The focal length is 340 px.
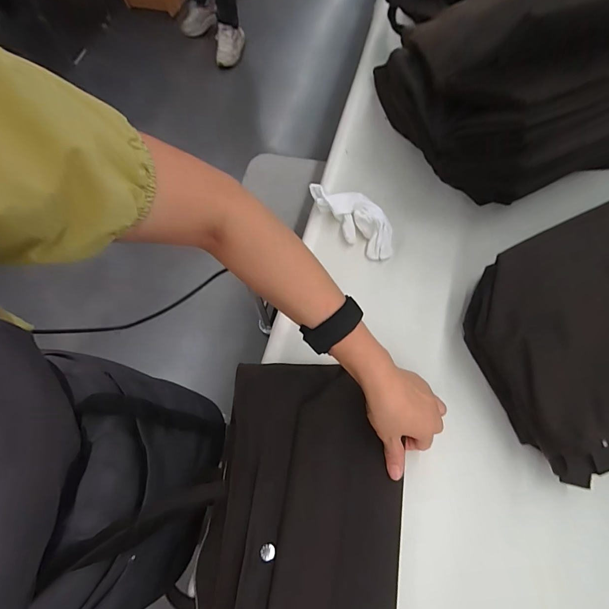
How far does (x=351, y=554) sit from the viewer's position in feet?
1.195

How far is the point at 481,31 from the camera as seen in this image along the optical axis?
1.305 ft

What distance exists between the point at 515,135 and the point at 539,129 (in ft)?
0.088

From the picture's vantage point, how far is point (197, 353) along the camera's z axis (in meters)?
1.623

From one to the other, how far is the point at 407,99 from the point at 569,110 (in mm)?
198

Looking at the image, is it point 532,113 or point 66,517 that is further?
point 532,113

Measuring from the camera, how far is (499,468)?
1.353ft

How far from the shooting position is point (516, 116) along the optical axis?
0.369m

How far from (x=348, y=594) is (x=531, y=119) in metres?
0.550

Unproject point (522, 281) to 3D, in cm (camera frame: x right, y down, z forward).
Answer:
(24.0, -2.5, 36.1)

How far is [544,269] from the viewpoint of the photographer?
1.169 ft

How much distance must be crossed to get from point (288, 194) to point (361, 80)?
0.385 meters

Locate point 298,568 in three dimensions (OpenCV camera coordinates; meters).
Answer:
(-0.006, 0.295, 0.363)

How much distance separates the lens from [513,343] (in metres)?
0.366

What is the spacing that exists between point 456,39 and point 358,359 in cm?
39.2

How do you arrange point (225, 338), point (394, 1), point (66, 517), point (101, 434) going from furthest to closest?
point (225, 338), point (394, 1), point (101, 434), point (66, 517)

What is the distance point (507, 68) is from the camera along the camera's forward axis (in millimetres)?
373

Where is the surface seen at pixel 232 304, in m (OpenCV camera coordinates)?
(-0.319, 0.007, 1.606)

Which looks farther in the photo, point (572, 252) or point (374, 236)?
point (374, 236)

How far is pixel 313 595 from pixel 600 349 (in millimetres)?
403

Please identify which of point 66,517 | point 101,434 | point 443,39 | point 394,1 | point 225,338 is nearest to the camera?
point 66,517

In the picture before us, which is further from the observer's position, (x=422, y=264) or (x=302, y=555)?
(x=422, y=264)

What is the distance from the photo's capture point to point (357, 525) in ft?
1.237
